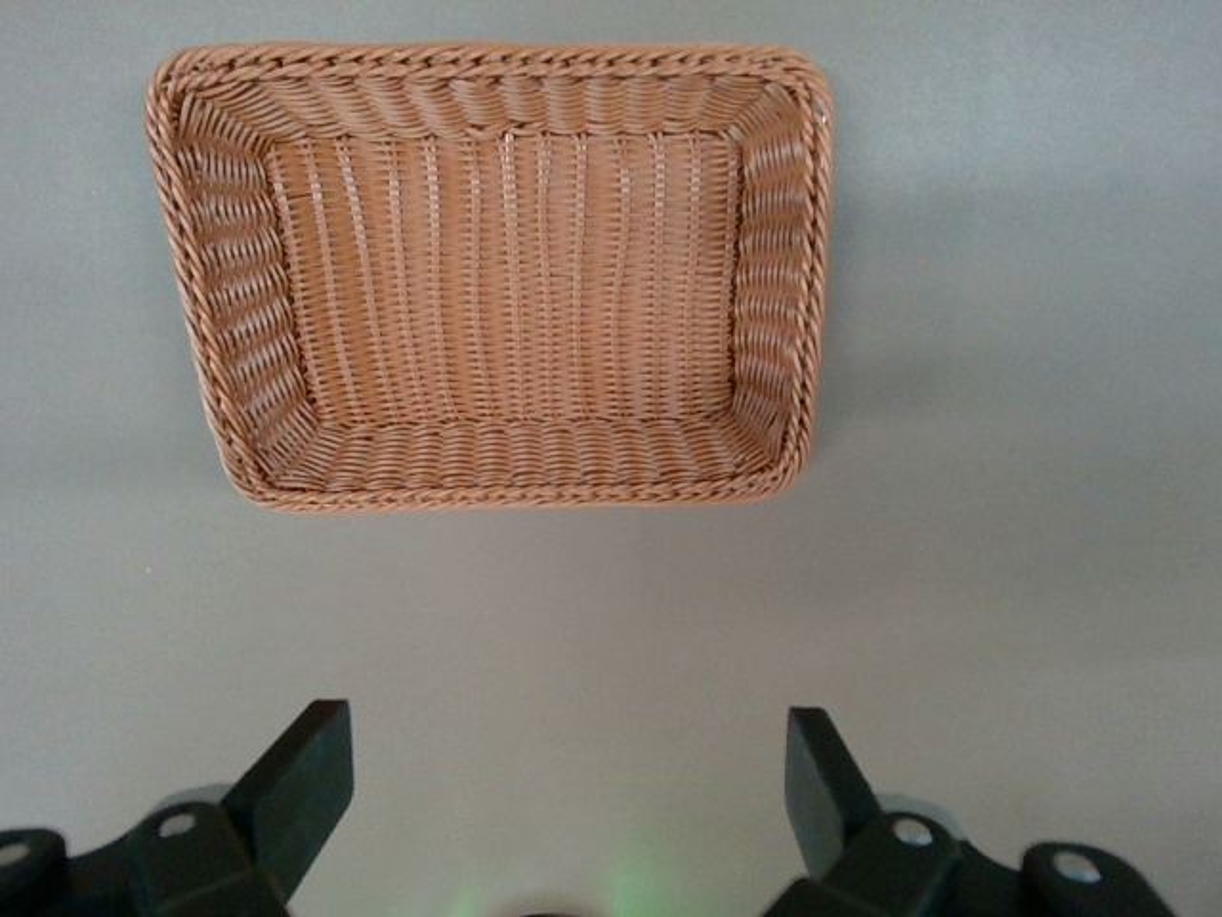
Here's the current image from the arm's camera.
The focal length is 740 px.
Please tell me the depth of the basket as seen from the camera. [m] No need to be exact. Number only.
=> 0.45
Estimate the physical length of the basket from the picture. [m] No need to be exact. Number only.
=> 0.34
Set the gripper width for the basket: how wide is it (m)? No need to be exact. Number only.
=> 0.24
